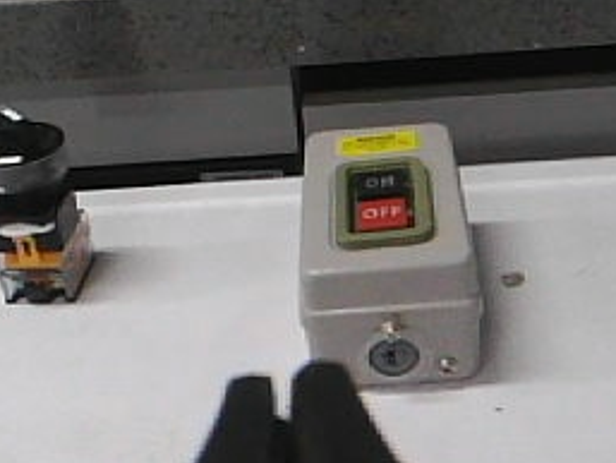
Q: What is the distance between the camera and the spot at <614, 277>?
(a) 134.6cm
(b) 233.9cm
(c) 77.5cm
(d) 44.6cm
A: (d) 44.6cm
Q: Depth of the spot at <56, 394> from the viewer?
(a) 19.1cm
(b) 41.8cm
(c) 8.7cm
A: (b) 41.8cm
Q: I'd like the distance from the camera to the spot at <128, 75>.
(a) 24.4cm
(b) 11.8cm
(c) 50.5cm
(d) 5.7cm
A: (c) 50.5cm
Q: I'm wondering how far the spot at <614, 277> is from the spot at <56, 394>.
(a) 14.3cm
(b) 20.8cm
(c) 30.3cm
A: (b) 20.8cm
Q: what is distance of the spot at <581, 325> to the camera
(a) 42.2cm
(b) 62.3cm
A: (a) 42.2cm
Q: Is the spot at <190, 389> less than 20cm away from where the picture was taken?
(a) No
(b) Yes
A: (a) No
